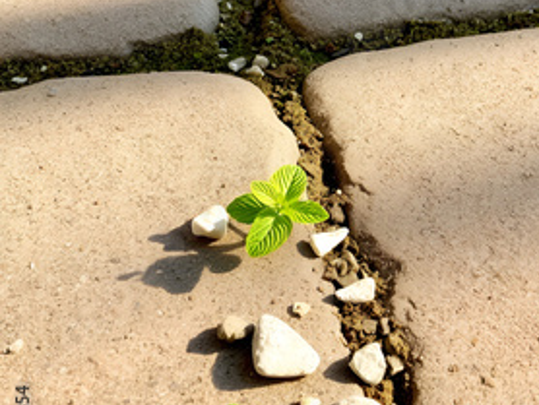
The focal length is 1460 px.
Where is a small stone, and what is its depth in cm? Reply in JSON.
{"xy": [282, 351], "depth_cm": 53.2}
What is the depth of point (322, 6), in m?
0.710
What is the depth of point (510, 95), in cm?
66.2
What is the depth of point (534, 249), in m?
0.585
